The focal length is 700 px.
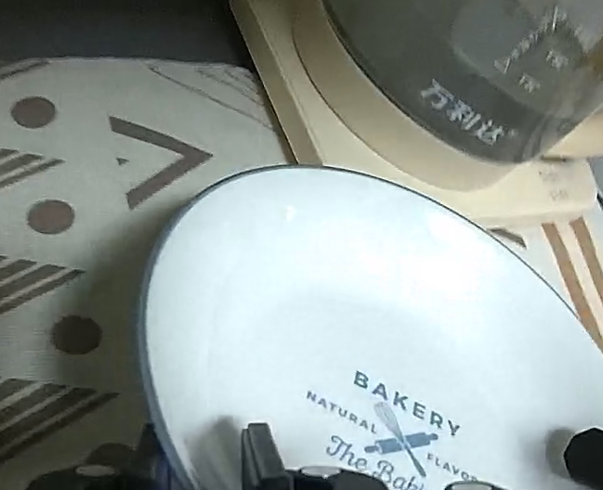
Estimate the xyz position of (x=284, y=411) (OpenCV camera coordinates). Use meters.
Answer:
(-0.004, 0.044, 0.180)

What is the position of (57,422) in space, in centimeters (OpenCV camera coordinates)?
(-7.9, 5.8, 20.9)

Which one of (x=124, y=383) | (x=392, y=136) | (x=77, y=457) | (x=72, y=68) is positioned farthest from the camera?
(x=392, y=136)

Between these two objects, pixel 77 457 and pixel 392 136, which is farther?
pixel 392 136

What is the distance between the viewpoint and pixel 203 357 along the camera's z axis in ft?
0.553

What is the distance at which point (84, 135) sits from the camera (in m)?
0.262

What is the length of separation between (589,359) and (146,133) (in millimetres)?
193

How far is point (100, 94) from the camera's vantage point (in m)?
0.274

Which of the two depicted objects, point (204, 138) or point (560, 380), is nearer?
point (560, 380)

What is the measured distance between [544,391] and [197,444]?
0.424 ft

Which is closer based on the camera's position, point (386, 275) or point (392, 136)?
point (386, 275)

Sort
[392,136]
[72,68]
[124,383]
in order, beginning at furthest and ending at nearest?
[392,136], [72,68], [124,383]

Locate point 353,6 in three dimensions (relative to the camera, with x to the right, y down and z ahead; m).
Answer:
(0.024, -0.102, 0.283)

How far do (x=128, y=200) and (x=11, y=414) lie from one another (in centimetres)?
9.5

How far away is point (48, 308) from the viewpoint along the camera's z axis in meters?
0.225

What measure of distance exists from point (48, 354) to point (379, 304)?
0.363 feet

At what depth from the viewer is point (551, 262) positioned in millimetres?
393

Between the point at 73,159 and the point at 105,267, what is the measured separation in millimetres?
46

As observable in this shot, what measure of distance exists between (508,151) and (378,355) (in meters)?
0.140

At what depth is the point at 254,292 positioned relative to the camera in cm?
19.3

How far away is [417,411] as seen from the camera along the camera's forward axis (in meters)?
0.202

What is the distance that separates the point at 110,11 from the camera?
11.60 inches

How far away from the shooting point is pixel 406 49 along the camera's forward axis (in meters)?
0.272
